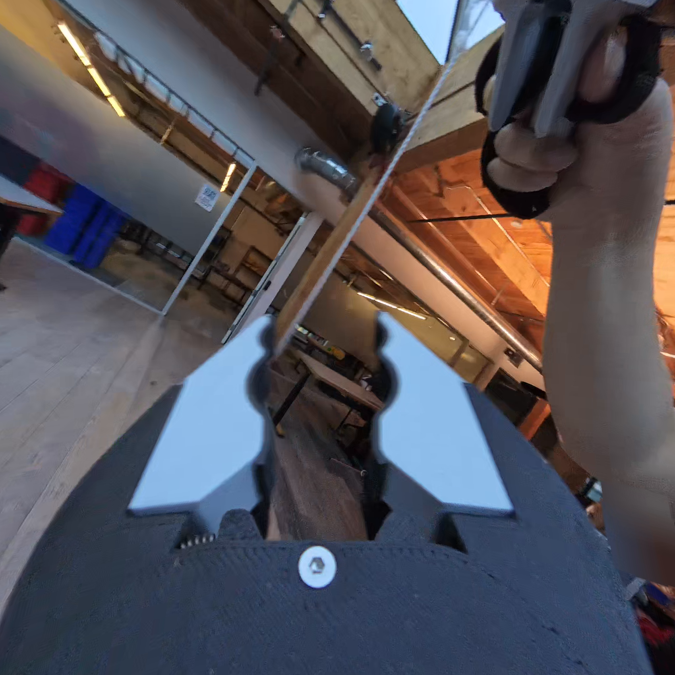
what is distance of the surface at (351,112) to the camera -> 3.95 m
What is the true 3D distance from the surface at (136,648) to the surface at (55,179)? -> 5.34 m
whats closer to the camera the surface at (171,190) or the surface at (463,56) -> The surface at (463,56)
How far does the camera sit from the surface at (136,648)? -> 0.04 m
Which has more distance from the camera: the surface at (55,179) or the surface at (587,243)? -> The surface at (55,179)
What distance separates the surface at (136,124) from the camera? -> 3.82 m
